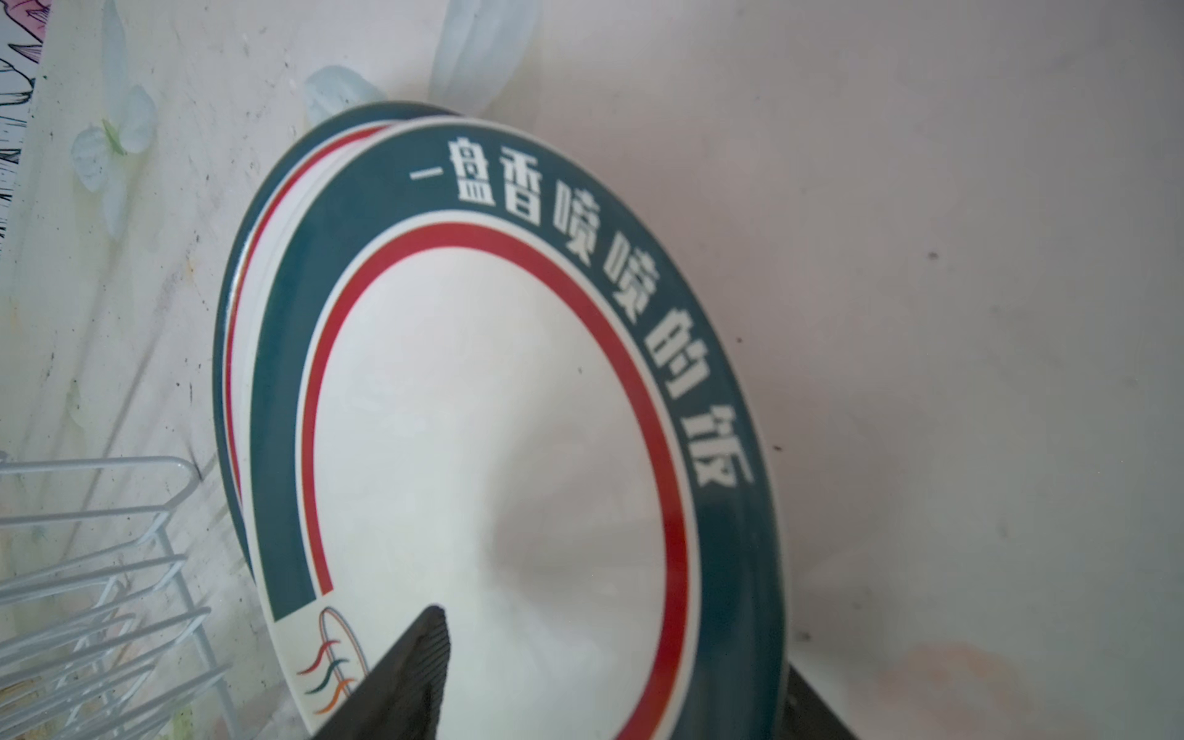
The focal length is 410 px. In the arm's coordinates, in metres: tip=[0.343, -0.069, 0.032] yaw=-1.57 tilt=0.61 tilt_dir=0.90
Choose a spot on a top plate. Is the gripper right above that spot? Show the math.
Top plate: at (512, 449)
Going straight down, the gripper lands at: (587, 614)
Gap right in the picture ~ -0.021 m
Gap up in the picture ~ 0.035 m
Picture right, in the arm's axes = (cos(yaw), sin(yaw)) = (cos(-1.57), sin(-1.57)) = (0.001, -1.000)
Picture up, in the arm's axes = (-sin(yaw), cos(yaw)) = (1.000, 0.001)
Move = gap right * picture right + gap up * picture up = -0.021 * (0.001, -1.000) + 0.035 * (1.000, 0.001) = (0.035, 0.021) m
Goal = tip + move = (0.343, -0.069) + (0.035, 0.021) = (0.378, -0.048) m
Distance to move = sqrt(0.035**2 + 0.021**2) = 0.041 m
Lined up (within 0.02 m)? 0.041 >= 0.02, so no
